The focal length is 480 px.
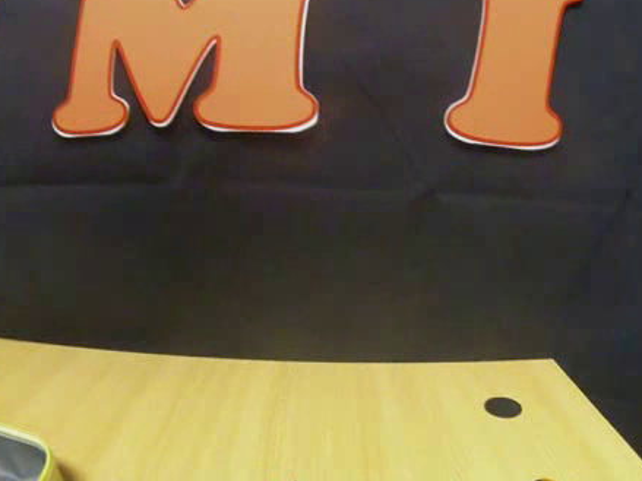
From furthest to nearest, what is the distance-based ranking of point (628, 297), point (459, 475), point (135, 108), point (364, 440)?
point (628, 297) > point (135, 108) > point (364, 440) > point (459, 475)

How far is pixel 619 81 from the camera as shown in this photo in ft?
1.738

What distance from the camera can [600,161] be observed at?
22.46 inches

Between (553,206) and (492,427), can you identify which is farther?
(553,206)

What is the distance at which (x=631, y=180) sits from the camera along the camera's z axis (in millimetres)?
577

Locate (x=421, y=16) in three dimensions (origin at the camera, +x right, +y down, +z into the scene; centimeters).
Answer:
(11.0, -31.9, 51.7)

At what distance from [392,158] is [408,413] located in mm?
370

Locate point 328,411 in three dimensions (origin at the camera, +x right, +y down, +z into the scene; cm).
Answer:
(0.4, 24.7, 56.7)

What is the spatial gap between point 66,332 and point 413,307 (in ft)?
1.860

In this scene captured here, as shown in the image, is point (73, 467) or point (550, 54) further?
point (550, 54)

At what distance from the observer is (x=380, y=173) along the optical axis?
23.20 inches

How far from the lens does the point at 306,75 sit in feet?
1.789

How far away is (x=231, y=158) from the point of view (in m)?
0.585

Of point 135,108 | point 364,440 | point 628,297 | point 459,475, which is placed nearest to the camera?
point 459,475

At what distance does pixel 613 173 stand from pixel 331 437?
22.09 inches

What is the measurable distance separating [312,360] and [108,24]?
623mm

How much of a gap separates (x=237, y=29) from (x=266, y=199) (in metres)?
0.250

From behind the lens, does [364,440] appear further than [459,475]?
Yes

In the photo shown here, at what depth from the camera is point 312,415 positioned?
0.558 m

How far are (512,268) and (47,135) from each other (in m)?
0.702

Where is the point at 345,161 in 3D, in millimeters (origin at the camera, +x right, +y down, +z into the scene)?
(29, -113, 585)

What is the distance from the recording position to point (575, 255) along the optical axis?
0.621 metres

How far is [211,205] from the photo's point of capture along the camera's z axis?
0.608 m
